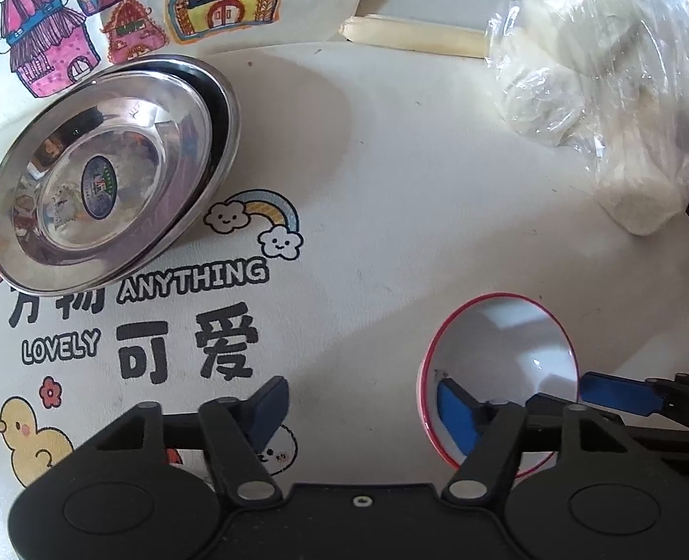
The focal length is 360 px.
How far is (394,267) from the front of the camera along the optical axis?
200mm

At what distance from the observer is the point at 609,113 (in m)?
0.18

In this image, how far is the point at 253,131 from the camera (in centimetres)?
21.4

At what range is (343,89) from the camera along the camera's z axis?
23.2 centimetres

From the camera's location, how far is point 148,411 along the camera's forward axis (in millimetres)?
84

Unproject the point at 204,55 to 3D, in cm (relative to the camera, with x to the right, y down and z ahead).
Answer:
(-11.1, -17.7, 23.0)

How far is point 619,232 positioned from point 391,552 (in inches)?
11.88

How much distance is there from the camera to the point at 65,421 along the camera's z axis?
0.491 feet

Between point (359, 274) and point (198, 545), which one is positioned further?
point (359, 274)

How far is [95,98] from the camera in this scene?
0.600 feet

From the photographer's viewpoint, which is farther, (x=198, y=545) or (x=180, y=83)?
(x=180, y=83)

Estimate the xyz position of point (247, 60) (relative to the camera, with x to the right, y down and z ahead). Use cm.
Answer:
(-7.3, -16.4, 22.8)

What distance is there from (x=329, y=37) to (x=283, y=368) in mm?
248

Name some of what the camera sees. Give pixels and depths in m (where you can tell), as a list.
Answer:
- pale stick (411, 34): 0.234 m
- printed cloth (382, 169): 0.218 m
- steel plates (102, 174): 0.185 m
- house drawings (131, 19)
- bagged white lumps (614, 105): 0.178 m

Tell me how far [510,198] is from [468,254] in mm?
60

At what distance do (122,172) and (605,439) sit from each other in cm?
25.8

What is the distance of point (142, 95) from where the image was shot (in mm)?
191

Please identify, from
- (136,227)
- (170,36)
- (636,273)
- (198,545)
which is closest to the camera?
(198,545)
